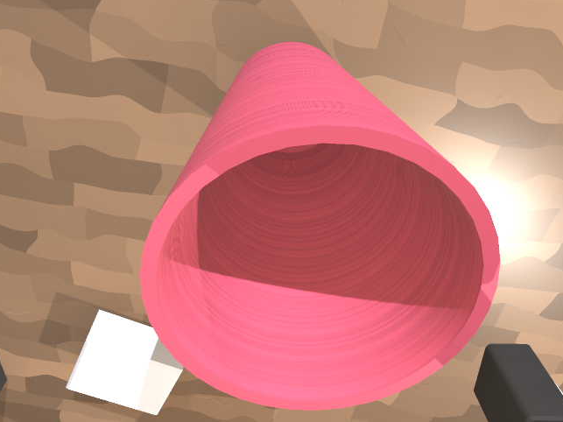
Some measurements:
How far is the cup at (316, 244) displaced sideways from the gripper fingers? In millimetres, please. 23 millimetres to the right, approximately.
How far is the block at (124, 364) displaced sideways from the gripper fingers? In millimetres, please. 60 millimetres to the left, approximately.
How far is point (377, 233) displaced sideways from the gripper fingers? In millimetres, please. 39 millimetres to the right, approximately.
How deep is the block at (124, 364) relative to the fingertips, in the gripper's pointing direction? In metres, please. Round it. Around 0.09 metres forward.
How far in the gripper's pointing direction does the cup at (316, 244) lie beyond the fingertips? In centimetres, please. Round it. About 5 centimetres.
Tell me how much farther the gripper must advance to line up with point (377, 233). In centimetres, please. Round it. 4 centimetres more.
